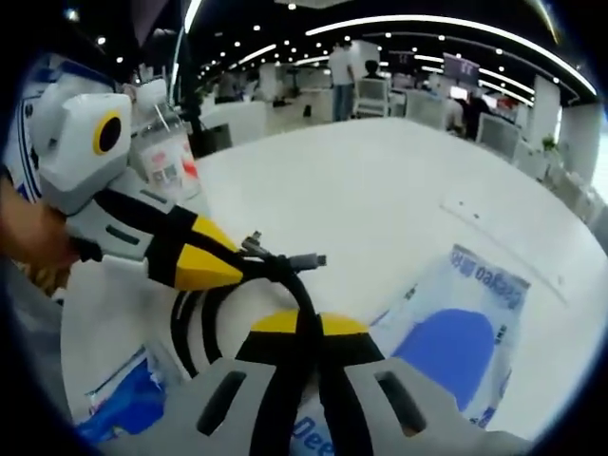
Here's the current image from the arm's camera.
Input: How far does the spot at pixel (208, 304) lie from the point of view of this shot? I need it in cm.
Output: About 13.3 cm from the camera.
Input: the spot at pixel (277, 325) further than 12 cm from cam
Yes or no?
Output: No.
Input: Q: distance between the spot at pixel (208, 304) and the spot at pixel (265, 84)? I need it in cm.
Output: ~562.9 cm
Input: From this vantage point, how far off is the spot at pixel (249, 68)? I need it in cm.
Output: 392.2 cm or so.
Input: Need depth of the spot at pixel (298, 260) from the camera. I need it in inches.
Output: Maybe 5.3 in.
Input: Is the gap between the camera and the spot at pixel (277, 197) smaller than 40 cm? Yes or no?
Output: Yes.
